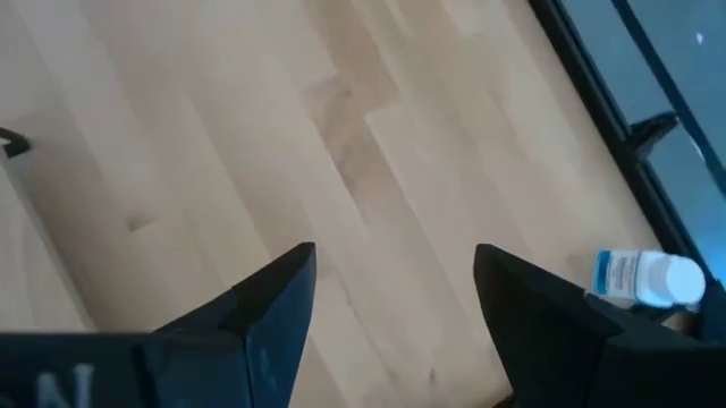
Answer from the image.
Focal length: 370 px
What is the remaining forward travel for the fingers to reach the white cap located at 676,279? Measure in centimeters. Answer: About 17.9 centimeters, forward only.
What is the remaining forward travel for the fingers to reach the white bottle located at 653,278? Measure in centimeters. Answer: About 18.8 centimeters, forward only.
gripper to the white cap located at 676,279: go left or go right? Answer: I'd say right.
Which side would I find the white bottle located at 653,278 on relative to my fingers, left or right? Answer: Right, judging by the image.
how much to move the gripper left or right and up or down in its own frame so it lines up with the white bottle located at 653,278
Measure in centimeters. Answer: You'd move 25.1 centimeters to the right and 12.3 centimeters down.
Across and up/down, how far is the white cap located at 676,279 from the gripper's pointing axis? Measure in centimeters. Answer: The in-plane displacement from the gripper axis to the white cap located at 676,279 amounts to 26.4 centimeters to the right and 11.9 centimeters down.
